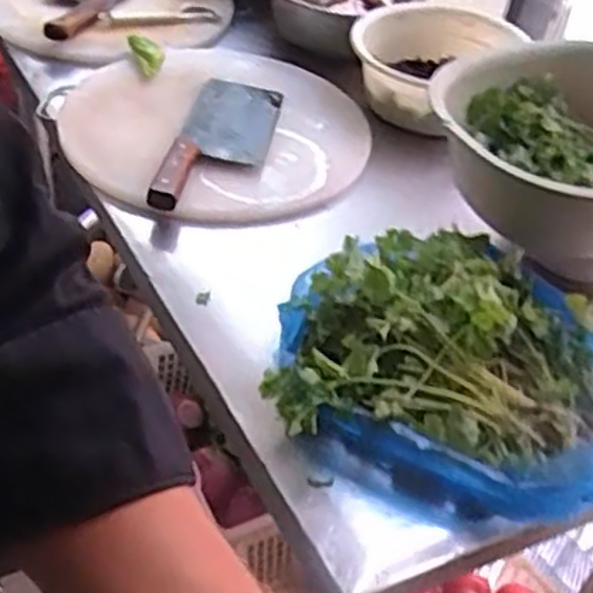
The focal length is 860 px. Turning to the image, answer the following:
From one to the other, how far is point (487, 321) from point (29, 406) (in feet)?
1.433

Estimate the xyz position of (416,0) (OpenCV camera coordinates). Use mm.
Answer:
(162, -404, 1219)

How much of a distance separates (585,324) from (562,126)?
24.1 cm

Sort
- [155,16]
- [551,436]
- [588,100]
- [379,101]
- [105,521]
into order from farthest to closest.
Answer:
[155,16], [379,101], [588,100], [551,436], [105,521]

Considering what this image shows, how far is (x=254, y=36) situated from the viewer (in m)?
1.261

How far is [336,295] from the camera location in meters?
0.712

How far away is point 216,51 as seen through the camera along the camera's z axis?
1.175 m

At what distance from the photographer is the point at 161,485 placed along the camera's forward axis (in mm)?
354

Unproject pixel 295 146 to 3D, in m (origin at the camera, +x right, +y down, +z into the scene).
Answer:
(-0.002, -0.176, 1.029)

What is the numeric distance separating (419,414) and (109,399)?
36.0cm

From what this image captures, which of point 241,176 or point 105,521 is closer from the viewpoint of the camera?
point 105,521

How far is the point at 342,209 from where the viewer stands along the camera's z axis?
1.024m

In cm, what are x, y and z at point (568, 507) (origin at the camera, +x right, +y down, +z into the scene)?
(19.7, 15.4, 64.0)

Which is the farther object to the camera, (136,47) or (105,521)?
(136,47)

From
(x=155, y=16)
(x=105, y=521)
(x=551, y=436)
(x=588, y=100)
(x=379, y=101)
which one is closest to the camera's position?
(x=105, y=521)

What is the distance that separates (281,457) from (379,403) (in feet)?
0.313

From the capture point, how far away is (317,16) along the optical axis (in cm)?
115.5

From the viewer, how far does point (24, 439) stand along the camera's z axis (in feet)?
1.107

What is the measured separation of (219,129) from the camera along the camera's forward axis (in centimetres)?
101.2

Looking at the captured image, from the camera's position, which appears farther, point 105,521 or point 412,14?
point 412,14

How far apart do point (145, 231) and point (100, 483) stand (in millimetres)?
596

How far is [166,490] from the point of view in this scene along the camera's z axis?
0.353 m

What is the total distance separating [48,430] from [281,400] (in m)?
0.342
